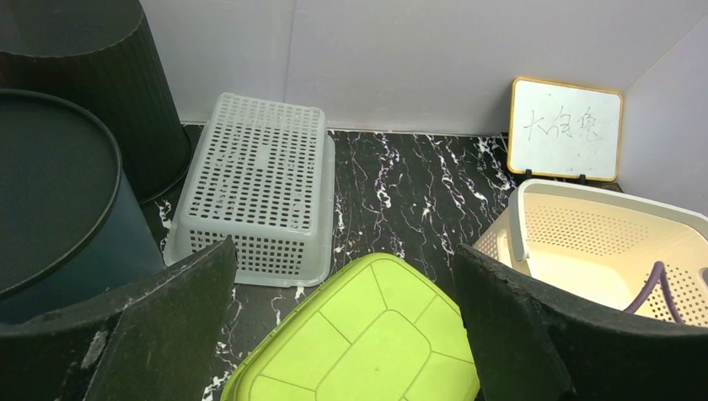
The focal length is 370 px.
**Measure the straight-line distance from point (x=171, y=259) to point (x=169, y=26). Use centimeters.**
roughly 38.0 centimeters

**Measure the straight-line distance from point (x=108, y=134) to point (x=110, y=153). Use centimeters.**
roughly 2.0 centimeters

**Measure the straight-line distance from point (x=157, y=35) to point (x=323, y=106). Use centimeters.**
roughly 32.7 centimeters

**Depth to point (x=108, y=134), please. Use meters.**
That's 0.357 meters.

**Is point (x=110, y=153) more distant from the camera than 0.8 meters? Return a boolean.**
false

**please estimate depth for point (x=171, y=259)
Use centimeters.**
Roughly 55.8 centimeters from the viewpoint.

